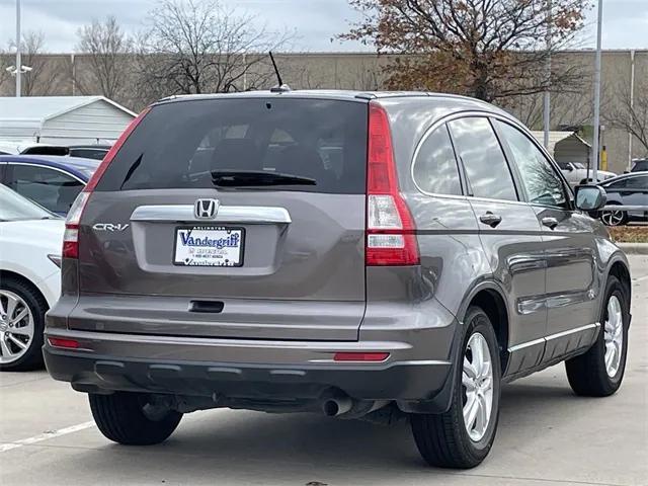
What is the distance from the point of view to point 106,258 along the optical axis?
18.3 ft

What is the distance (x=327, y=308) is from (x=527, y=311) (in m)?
1.60

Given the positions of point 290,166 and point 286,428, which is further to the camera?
point 286,428

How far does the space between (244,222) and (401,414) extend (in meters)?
1.16

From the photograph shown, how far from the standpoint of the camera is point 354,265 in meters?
5.21

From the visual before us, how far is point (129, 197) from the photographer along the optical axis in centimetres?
562

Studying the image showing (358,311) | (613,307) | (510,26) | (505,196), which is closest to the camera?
(358,311)

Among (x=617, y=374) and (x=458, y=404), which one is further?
(x=617, y=374)

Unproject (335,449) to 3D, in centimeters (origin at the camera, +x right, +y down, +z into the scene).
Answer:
(6, 109, 638)

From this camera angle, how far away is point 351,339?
5133mm

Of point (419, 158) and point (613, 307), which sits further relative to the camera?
point (613, 307)

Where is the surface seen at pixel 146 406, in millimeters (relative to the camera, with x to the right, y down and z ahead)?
(-946, 870, 6387)

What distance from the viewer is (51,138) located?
36.9 meters

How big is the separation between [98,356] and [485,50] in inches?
1003

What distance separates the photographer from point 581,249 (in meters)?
7.33

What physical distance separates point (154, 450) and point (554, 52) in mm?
26614

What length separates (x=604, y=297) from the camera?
25.3 feet

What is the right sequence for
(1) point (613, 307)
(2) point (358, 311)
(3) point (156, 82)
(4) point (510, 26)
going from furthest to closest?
(3) point (156, 82) → (4) point (510, 26) → (1) point (613, 307) → (2) point (358, 311)

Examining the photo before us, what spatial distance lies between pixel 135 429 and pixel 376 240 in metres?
1.95

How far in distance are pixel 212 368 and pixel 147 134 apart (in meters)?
1.30

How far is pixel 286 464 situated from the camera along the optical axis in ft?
19.7

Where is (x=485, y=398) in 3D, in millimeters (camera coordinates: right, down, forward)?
(794, 764, 5898)

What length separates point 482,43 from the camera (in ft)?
98.6
